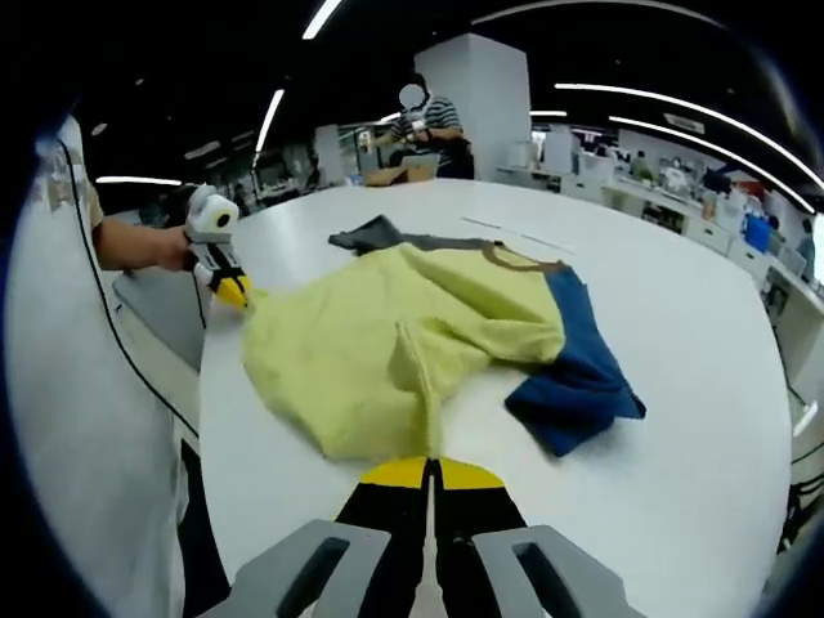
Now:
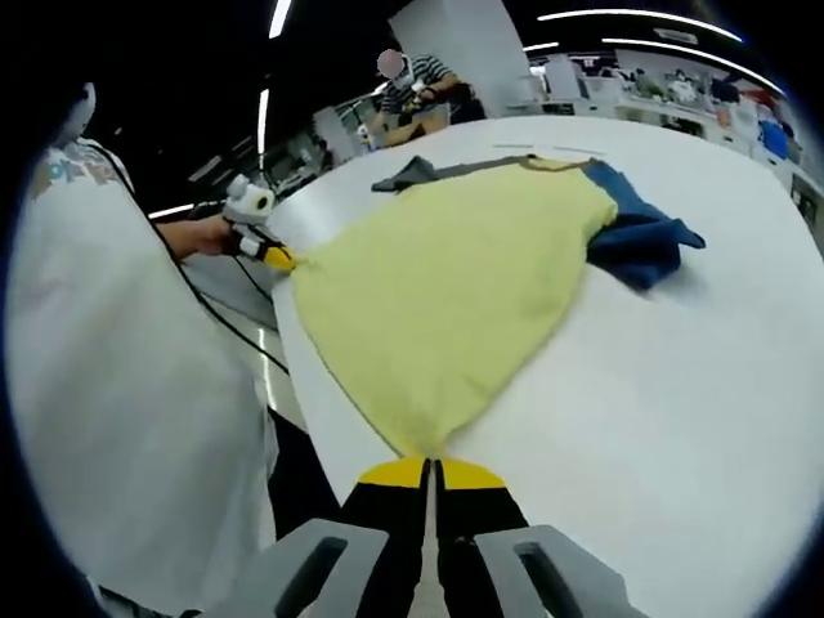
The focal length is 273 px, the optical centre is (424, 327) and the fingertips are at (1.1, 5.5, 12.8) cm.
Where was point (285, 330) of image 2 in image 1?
[209, 387]
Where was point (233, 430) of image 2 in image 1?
[147, 472]
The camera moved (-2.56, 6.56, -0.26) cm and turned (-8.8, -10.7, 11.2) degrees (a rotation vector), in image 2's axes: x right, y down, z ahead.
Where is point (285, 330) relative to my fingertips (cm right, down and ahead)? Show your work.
In image 1: (209, 387)
Lens distortion: too large to triangulate
Estimated depth ≈ 27.1 cm
Right of the camera ≈ -15.2 cm
Down from the camera ≈ 0.2 cm
From the fingertips = (right, down, depth) - fingertips = (-15.2, 0.2, 27.1) - (1.1, 5.5, 12.8) = (-16.3, -5.3, 14.3) cm
Between the fingers? no
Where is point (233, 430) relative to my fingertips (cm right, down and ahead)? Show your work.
In image 1: (147, 472)
Lens distortion: too large to triangulate
Estimated depth ≈ 19.0 cm
Right of the camera ≈ -17.3 cm
Down from the camera ≈ 9.3 cm
From the fingertips = (right, down, depth) - fingertips = (-17.3, 9.3, 19.0) - (1.1, 5.5, 12.8) = (-18.4, 3.8, 6.2) cm
Between the fingers? no
